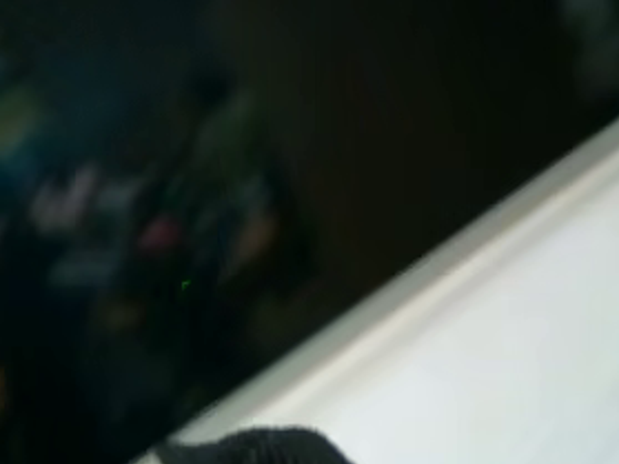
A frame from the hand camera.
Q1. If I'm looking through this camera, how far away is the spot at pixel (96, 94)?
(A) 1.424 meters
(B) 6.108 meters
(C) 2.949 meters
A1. (A)

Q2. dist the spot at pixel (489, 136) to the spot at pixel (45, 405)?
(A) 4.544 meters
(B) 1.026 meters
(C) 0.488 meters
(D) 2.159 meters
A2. (B)

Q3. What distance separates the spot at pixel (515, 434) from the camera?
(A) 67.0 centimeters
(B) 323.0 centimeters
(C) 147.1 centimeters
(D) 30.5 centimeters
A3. (A)

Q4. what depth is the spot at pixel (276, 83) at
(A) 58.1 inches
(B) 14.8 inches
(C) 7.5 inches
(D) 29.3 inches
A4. (A)

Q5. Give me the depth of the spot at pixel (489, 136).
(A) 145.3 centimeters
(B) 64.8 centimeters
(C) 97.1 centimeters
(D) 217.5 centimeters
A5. (A)

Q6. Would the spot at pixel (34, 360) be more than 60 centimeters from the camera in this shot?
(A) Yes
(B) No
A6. (A)

